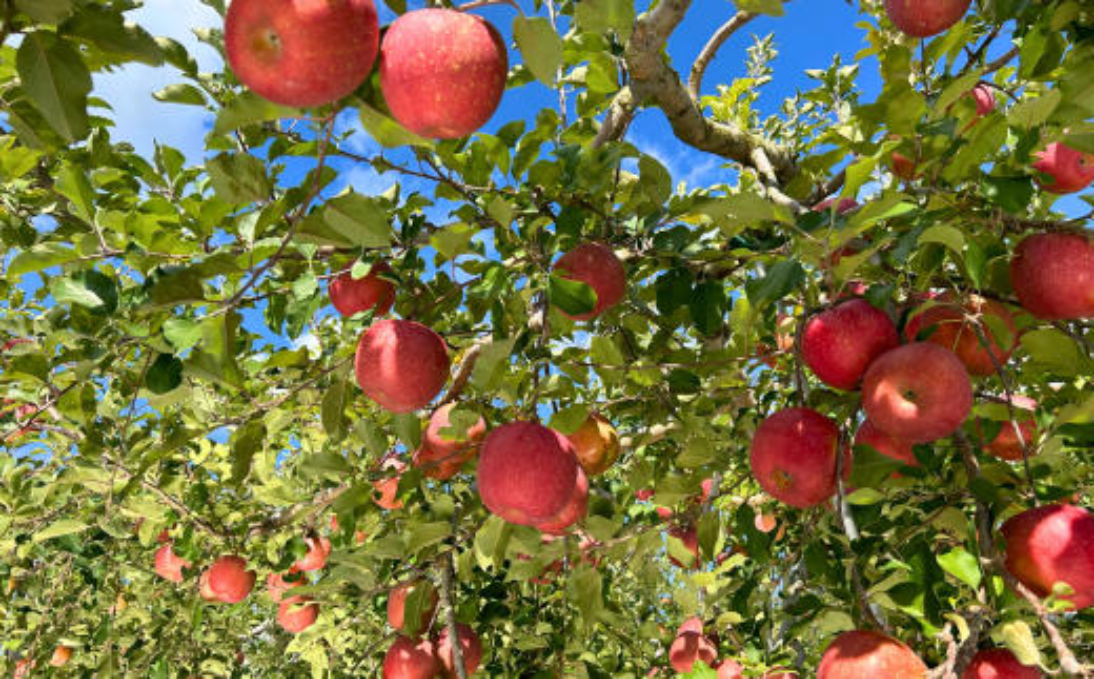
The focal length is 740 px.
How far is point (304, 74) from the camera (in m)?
0.47
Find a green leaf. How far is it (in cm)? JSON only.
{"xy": [55, 83], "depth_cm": 46.5}
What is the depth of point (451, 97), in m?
0.51
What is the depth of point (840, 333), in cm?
65.8
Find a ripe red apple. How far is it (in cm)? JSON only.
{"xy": [442, 72], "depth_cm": 49.8}
